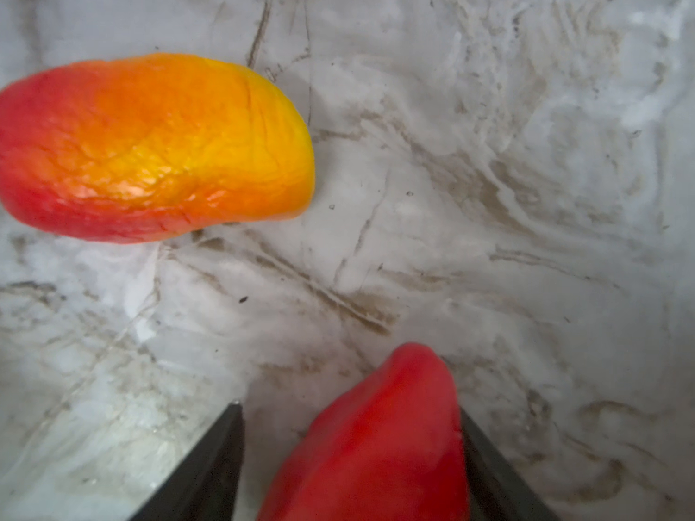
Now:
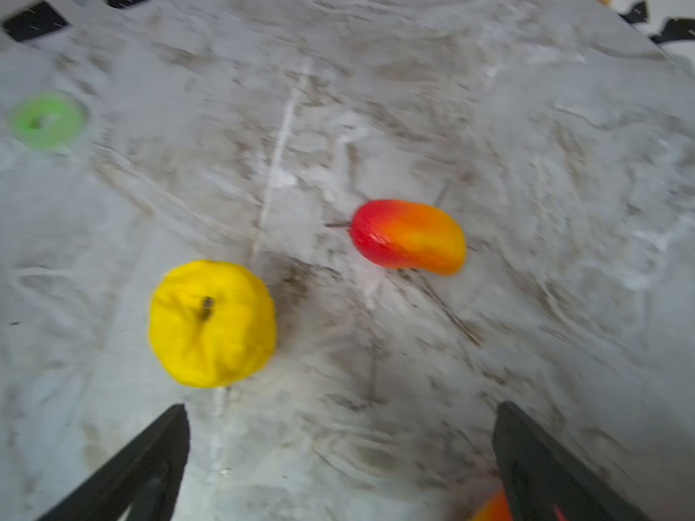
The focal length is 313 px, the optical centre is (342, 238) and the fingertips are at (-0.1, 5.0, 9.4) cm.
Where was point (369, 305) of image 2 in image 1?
[141, 334]
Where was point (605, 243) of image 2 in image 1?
[585, 52]
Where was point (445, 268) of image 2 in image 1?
[269, 204]
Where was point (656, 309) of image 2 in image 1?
[672, 154]
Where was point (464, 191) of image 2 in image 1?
[308, 10]
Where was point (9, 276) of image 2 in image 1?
out of view
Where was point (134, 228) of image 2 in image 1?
out of view
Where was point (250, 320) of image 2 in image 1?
out of view
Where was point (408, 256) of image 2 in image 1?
[152, 211]
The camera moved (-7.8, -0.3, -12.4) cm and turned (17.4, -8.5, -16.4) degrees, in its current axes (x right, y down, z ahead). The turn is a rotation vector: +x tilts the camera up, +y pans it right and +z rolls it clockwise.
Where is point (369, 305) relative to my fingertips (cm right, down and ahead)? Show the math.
Same point in image 1: (141, 334)
Lens distortion: small
With the camera's turn undone = (141, 334) rotated by (-17.4, 8.5, 16.4) degrees = (150, 376)
Parallax in x = 150 - 369 = -219 px
Pixels from centre = 150 - 342 = -192 px
Depth = (focal length × move right - pixels from centre × move ahead) / parallax = (313 × (-7.8) - (-192) × (-12.4)) / (-219) = (-2441.4 - 2380.8) / (-219) = -4822.2 / (-219) = 22.0 cm
Right of the camera ≈ 1.9 cm
Down from the camera ≈ 4.4 cm
From the fingertips = (right, down, depth) - fingertips = (1.9, 4.4, 22.0) - (-0.1, 5.0, 9.4) = (2.0, -0.6, 12.6) cm
Is that point where the fingertips would close? no
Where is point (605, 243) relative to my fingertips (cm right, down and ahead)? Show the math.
Same point in image 1: (585, 52)
Lens distortion: small
With the camera's turn undone = (585, 52) rotated by (-17.4, 8.5, 16.4) degrees = (673, 228)
Parallax in x = 673 - 605 = 68 px
Pixels from centre = 673 - 342 = 331 px
Depth = (focal length × move right - pixels from centre × move ahead) / parallax = (313 × (-7.8) - 331 × (-12.4)) / 68 = (-2441.4 - (-4104.4)) / 68 = 1663 / 68 = 24.5 cm
Right of the camera = (x - centre x) × depth / focal length = (605 - 342) × 24.5 / 313 = 20.6 cm
Down from the camera = (y - centre y) × depth / focal length = (243 - 238) × 24.5 / 313 = 0.4 cm
From the fingertips = (right, down, depth) - fingertips = (20.6, 0.4, 24.5) - (-0.1, 5.0, 9.4) = (20.7, -4.6, 15.1) cm
Is that point where the fingertips would close? no
